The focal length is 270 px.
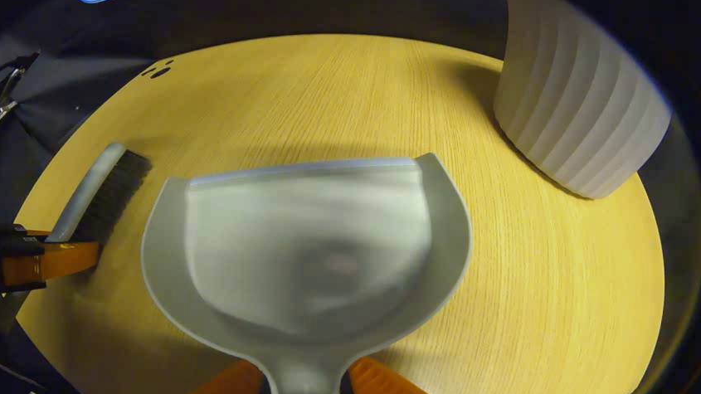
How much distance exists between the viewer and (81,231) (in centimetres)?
16.2

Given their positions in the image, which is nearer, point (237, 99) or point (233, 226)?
point (233, 226)

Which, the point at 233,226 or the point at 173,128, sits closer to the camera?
the point at 233,226

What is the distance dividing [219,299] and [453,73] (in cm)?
43.7

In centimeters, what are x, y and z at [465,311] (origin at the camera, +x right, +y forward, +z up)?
(8.2, 15.2, -8.2)

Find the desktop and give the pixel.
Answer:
(553,279)

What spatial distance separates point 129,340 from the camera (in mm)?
129

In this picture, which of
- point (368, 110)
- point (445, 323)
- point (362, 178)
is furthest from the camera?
point (368, 110)

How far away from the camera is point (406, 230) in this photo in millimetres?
182

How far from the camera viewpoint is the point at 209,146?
0.259 metres

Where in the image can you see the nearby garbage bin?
(577, 104)

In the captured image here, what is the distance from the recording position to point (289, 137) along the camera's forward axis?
25.8 centimetres

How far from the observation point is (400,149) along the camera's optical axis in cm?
24.3

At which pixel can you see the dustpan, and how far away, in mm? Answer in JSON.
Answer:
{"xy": [304, 255], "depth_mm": 172}

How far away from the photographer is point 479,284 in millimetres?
164

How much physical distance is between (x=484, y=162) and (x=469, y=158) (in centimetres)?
1.6

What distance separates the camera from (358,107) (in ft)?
0.935

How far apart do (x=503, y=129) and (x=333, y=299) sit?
0.263 m

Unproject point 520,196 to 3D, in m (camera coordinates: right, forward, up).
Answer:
(0.159, 0.211, 0.008)

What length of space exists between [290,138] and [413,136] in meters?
0.121
